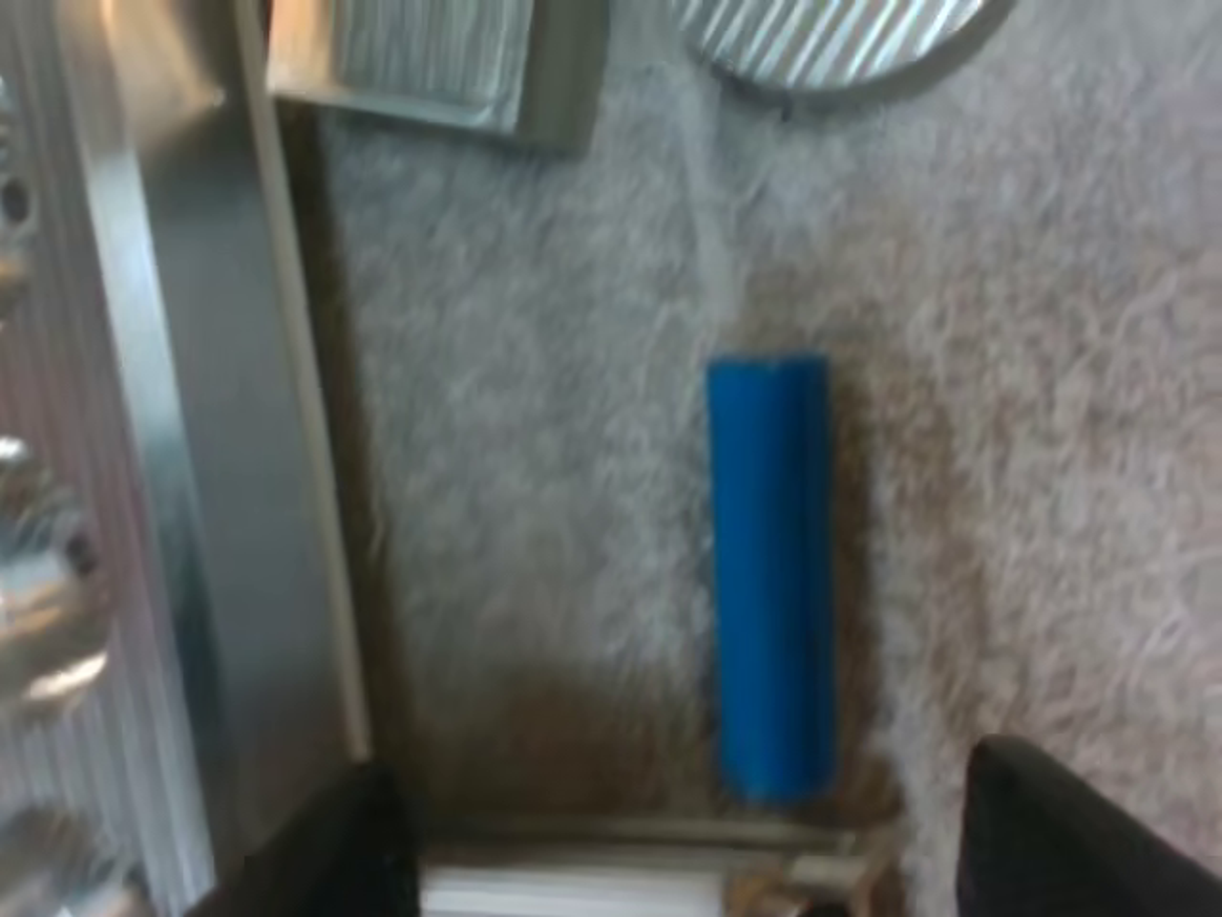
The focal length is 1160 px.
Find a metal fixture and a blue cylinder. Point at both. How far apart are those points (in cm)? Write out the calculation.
Metal fixture: at (510, 67), depth ≈ 15.6 cm
Blue cylinder: at (770, 405), depth ≈ 16.7 cm
Difference across the image ≈ 5.7 cm
Depth difference = 16.7 - 15.6 = 1.1 cm
Straight-line distance = √(difference across the image² + depth difference²) = √(5.7² + 1.1²) = 5.8 cm
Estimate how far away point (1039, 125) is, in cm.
16.2
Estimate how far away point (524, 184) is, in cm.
18.8
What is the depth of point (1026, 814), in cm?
9.0
